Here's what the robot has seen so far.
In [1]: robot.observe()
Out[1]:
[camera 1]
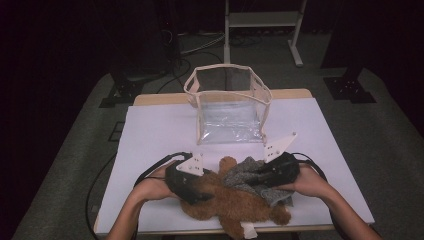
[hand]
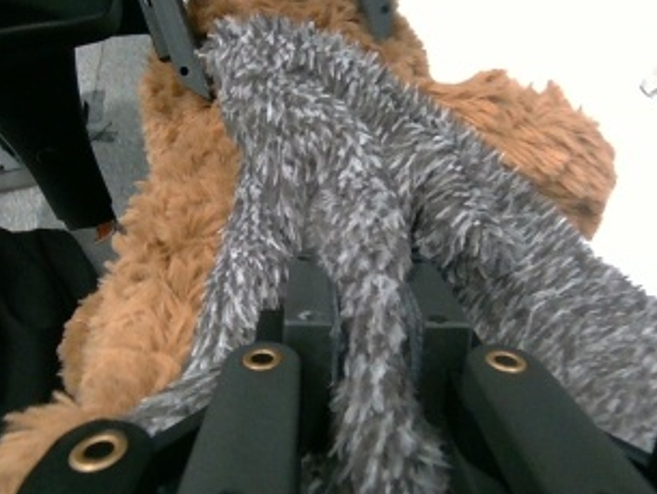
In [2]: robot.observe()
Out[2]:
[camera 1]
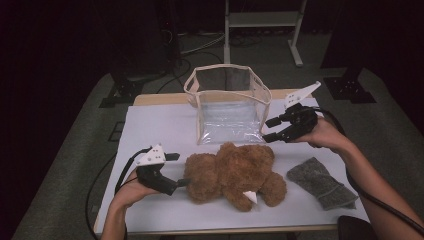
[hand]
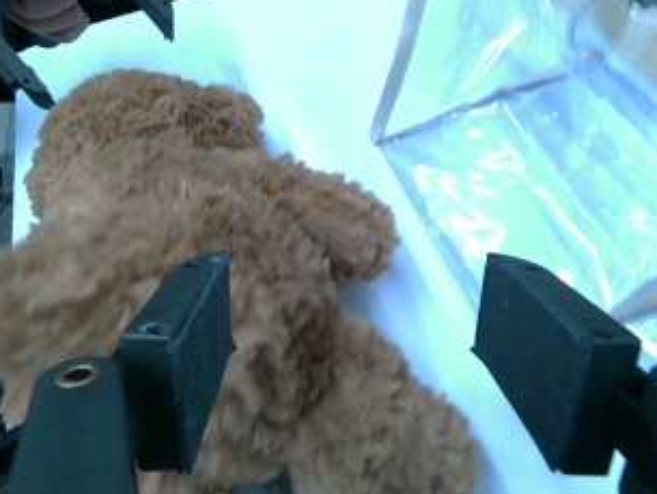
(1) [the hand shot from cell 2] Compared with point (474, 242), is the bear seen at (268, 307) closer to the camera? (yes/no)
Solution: yes
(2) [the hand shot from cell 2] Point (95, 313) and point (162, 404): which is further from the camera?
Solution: Point (95, 313) is the more distant one.
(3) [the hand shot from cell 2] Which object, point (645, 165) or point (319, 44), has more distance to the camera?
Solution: Looks like point (319, 44).
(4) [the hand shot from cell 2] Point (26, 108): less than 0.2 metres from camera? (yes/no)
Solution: no
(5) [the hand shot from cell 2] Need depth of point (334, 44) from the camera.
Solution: Around 0.436 metres.
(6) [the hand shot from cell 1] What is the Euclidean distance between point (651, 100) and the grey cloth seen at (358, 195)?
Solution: Just about 0.263 metres.
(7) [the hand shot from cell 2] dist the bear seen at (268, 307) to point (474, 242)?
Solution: 0.195 metres
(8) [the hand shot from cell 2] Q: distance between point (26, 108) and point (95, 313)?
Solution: roughly 0.403 metres
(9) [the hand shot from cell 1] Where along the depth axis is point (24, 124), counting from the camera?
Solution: Point (24, 124) sits about 0.400 metres away.
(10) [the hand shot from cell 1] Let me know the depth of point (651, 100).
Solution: Maybe 0.278 metres.
